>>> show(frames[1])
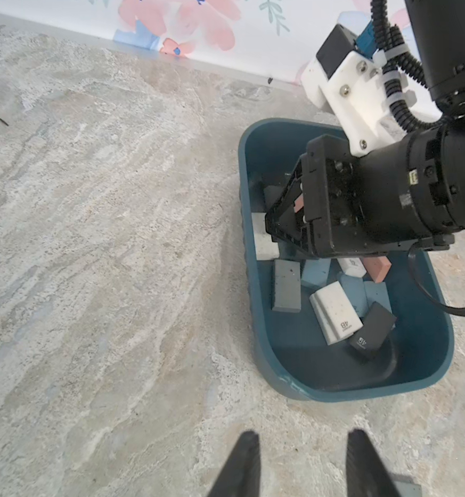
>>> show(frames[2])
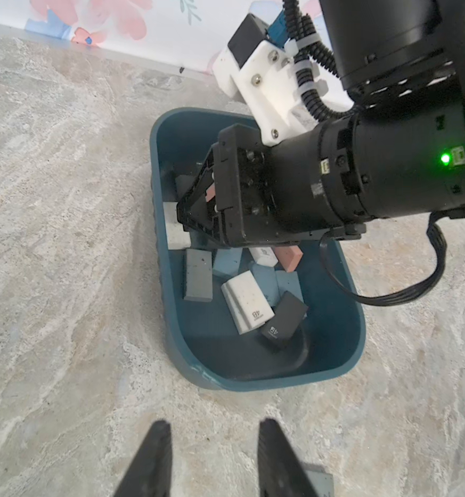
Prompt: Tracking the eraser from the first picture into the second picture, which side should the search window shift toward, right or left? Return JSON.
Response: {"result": "left"}

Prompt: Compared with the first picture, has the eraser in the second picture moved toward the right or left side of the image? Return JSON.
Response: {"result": "left"}

